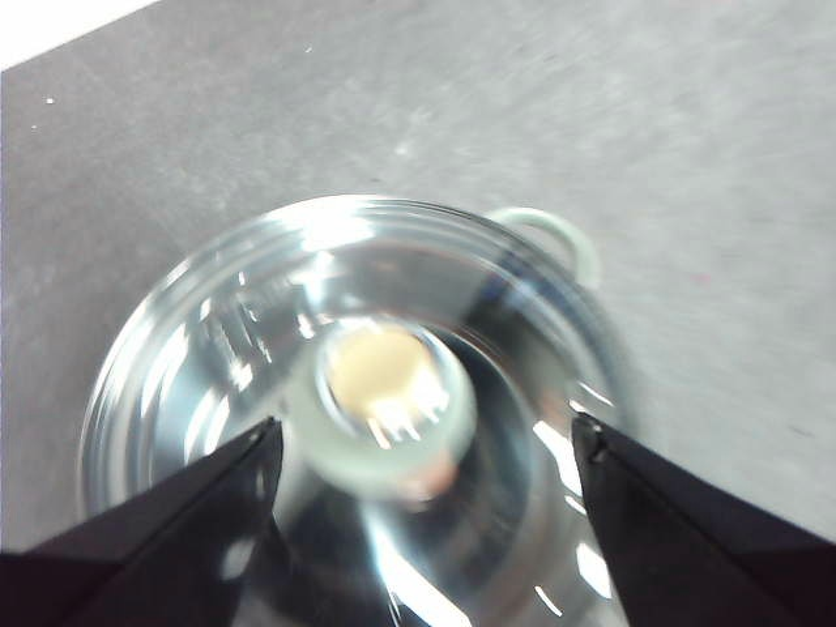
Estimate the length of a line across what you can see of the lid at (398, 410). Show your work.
Physical size ≈ 24.1 cm
Opposite edges: (88, 410), (628, 410)
Apparent size = 628 - 88 = 540 px
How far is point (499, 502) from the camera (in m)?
0.355
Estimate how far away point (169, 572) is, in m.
0.086
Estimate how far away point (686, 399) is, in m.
0.428
